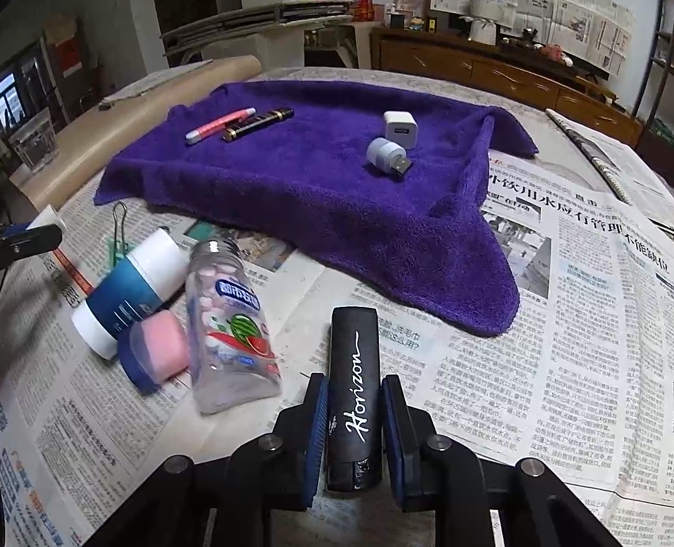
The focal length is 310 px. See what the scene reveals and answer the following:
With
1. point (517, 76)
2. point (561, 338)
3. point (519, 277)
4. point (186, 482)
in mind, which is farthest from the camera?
point (517, 76)

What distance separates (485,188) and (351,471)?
190mm

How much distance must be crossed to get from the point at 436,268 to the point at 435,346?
0.122 ft

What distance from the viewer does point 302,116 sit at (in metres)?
0.313

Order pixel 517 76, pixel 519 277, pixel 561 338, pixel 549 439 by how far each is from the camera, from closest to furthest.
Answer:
1. pixel 549 439
2. pixel 561 338
3. pixel 519 277
4. pixel 517 76

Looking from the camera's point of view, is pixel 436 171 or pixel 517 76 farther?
pixel 517 76

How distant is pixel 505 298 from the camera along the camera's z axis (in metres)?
0.140

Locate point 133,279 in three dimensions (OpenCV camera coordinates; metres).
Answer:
(-0.107, 0.000, 0.138)

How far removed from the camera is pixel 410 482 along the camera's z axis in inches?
2.37

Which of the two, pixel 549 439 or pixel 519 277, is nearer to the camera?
pixel 549 439

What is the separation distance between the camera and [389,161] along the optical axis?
8.30 inches

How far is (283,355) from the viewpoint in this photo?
140 mm

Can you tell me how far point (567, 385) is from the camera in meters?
0.116

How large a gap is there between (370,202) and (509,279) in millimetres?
81

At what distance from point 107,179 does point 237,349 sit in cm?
28.4

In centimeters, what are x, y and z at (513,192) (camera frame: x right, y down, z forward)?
(14.1, -6.9, 21.6)

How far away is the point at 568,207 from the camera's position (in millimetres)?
205

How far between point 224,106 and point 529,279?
38.2cm

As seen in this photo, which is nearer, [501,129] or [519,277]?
[519,277]

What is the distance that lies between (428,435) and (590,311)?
0.480 feet

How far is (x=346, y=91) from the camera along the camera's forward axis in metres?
0.302

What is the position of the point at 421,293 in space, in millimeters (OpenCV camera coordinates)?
(42, 9, 149)

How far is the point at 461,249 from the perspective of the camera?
141mm
